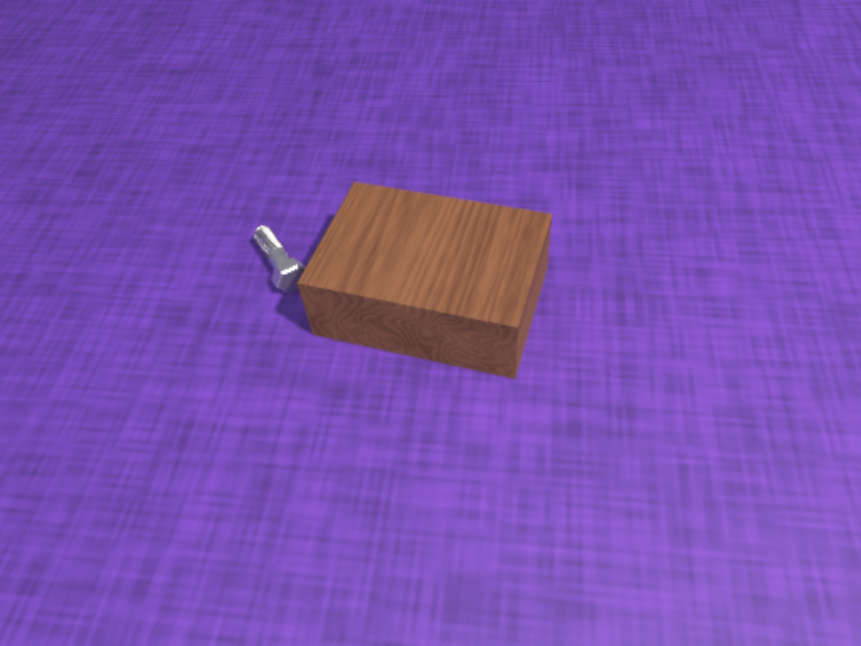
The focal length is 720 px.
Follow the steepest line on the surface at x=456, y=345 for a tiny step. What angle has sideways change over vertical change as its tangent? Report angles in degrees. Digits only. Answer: 0
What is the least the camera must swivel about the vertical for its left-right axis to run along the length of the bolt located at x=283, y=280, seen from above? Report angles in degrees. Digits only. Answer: 59
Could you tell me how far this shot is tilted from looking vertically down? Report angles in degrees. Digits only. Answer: 39
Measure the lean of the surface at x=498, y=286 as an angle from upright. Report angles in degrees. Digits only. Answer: 90
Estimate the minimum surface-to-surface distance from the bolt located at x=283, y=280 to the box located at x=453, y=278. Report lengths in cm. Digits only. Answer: 1.7
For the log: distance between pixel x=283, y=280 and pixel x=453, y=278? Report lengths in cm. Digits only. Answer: 11.0
